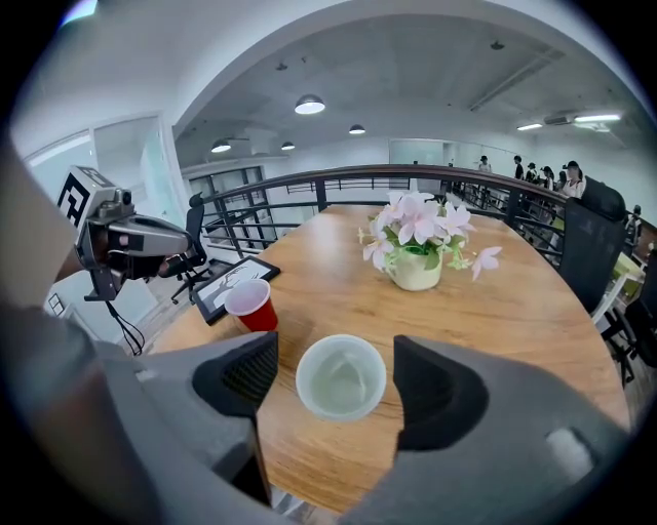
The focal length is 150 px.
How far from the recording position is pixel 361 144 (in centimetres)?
474.0

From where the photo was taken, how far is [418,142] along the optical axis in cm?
424.9

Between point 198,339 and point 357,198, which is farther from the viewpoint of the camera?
point 357,198

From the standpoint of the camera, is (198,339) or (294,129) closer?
(198,339)

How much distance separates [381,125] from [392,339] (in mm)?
6160

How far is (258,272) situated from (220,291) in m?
0.107

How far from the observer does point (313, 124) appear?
4.406 metres

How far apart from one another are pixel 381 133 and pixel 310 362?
20.596 feet

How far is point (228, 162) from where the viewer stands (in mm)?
4252

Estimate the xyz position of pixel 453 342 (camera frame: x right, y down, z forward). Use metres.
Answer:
(0.185, 0.128, 0.184)

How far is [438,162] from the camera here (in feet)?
14.611

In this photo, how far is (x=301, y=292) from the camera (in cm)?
32.0

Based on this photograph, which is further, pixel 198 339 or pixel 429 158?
pixel 429 158

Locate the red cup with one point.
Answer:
(254,307)

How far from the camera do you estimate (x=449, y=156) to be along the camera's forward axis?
4.074 metres

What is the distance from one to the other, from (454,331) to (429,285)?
0.101 metres

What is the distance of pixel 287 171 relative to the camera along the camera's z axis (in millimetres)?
6023

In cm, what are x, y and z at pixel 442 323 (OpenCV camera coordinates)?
(18.5, 10.7, 21.6)
